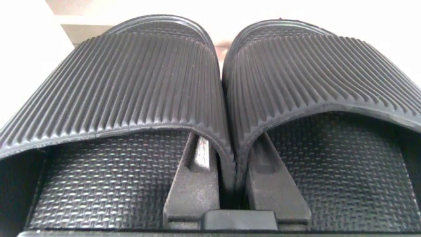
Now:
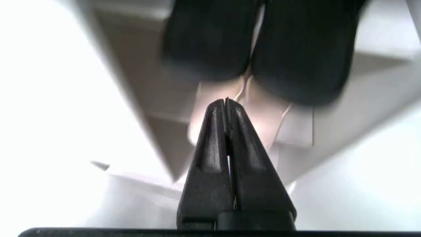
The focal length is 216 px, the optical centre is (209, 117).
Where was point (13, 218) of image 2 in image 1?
out of view
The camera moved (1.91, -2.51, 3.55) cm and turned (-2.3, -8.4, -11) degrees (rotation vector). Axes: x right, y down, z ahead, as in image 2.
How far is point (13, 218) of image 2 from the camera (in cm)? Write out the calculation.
Same point in image 1: out of view, so can't triangulate
Depth ≈ 72.4 cm
